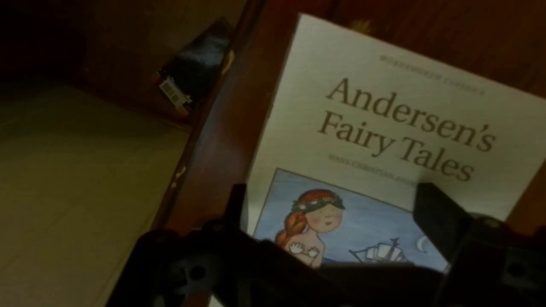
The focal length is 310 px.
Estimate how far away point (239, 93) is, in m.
0.17
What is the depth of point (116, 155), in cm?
50.8
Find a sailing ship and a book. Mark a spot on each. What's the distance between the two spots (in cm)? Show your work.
Sailing ship: pixel (384, 253), depth: about 17.1 cm
Book: pixel (387, 122), depth: about 14.9 cm
Gap across the image: about 7.0 cm
Depth gap = 17.1 - 14.9 = 2.2 cm
Straight-line distance = sqrt(gap across the image^2 + depth gap^2) = sqrt(7.0^2 + 2.2^2) = 7.3 cm
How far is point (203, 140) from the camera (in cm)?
18.2
